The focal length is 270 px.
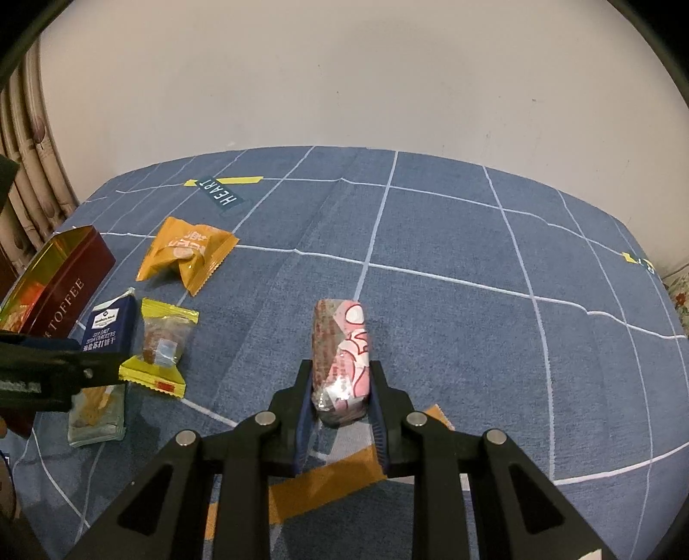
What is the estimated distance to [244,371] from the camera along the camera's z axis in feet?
0.435

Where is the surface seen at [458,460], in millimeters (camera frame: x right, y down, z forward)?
(34, 47, 60)

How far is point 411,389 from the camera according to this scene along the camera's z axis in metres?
0.122

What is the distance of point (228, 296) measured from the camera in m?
0.169

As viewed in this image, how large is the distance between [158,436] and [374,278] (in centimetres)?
16.5

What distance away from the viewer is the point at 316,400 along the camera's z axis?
0.307 feet

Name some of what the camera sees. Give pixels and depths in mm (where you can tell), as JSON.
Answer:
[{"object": "orange strip", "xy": [327, 478], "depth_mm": 95}, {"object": "curtain", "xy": [26, 142]}, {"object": "pink wrapped snack", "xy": [342, 349], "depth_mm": 104}]

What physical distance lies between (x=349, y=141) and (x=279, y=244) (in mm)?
243

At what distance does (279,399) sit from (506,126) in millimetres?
399

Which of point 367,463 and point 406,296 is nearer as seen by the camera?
point 367,463

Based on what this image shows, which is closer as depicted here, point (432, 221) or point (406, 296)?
point (406, 296)

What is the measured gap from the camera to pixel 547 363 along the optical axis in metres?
0.120

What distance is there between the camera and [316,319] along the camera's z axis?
0.383 feet

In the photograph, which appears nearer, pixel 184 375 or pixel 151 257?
pixel 184 375

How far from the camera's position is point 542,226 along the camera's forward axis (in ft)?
0.694

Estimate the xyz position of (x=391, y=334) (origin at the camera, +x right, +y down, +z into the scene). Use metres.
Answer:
(0.029, 0.021, 0.144)

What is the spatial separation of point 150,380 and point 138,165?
2.147 ft

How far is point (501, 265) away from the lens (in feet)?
0.578
